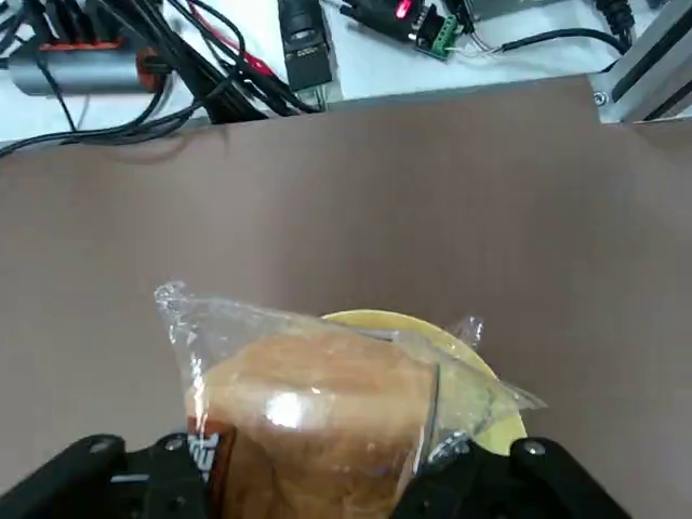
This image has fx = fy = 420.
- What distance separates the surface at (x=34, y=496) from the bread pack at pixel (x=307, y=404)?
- 2.7 in
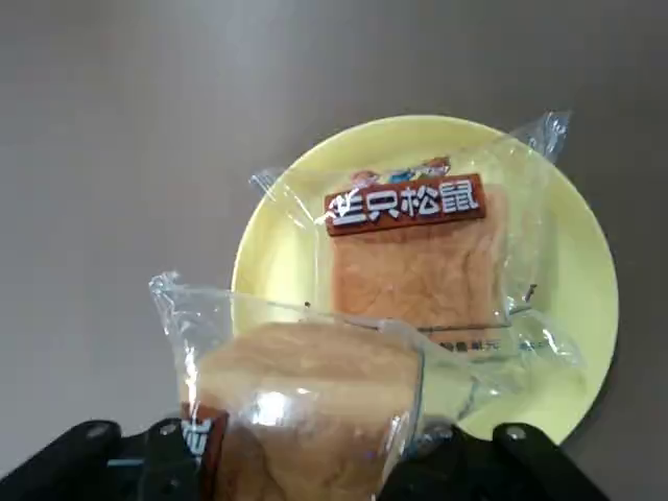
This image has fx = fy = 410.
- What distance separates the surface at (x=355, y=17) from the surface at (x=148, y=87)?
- 5.0 in
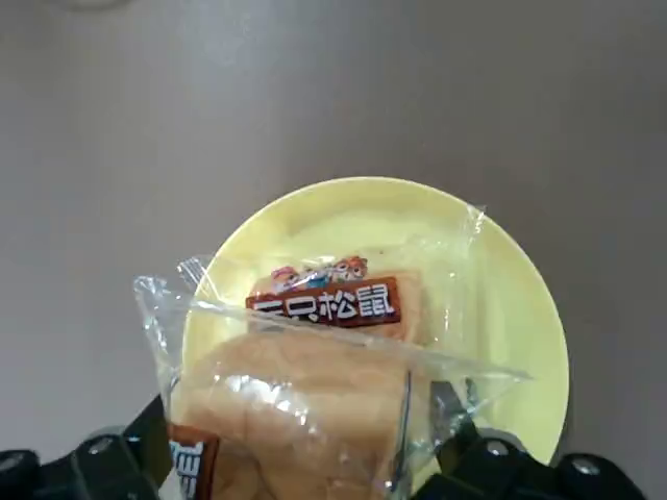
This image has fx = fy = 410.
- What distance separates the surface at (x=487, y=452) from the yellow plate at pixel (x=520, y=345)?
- 4.5 in
